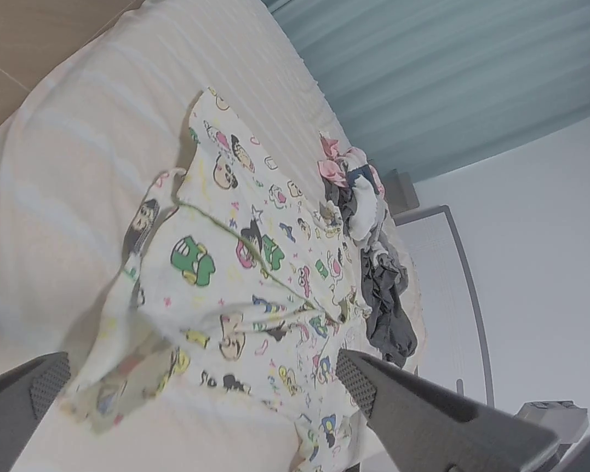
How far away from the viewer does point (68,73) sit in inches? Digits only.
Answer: 8.1
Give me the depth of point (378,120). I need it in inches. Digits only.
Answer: 72.2
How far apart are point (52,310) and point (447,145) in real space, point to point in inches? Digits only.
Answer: 93.9
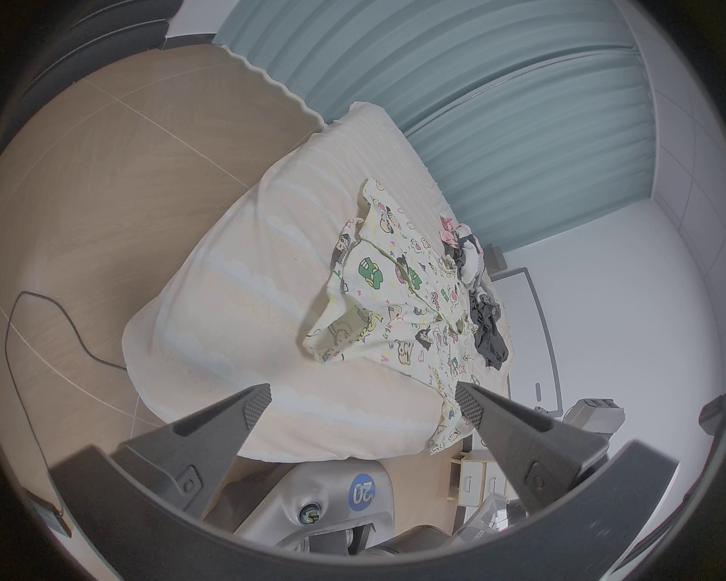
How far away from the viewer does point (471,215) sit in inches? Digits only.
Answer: 66.8
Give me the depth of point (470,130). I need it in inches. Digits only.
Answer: 41.7
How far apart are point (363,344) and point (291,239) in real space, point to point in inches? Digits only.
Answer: 5.9
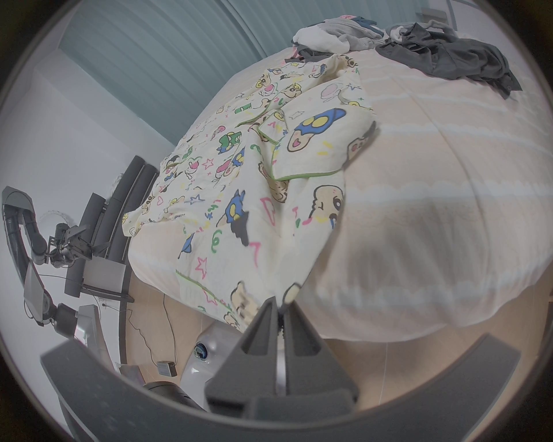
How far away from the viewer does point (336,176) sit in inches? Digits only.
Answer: 4.4
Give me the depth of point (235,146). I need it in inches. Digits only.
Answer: 8.1
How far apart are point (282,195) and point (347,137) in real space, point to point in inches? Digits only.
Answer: 2.8
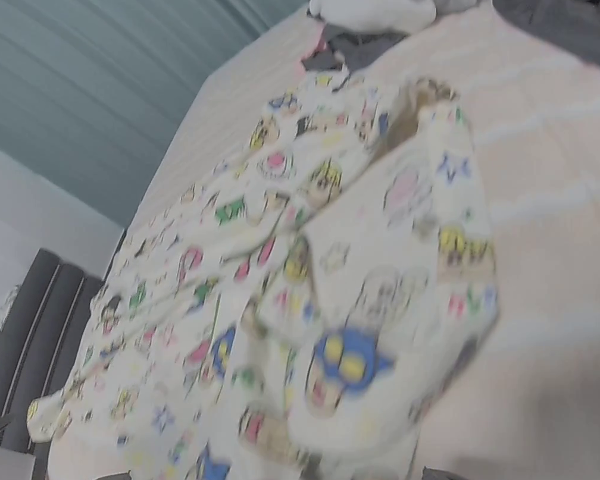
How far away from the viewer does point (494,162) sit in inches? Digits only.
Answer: 7.6
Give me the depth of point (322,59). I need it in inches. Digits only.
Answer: 17.8
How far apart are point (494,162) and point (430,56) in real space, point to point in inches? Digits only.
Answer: 8.0
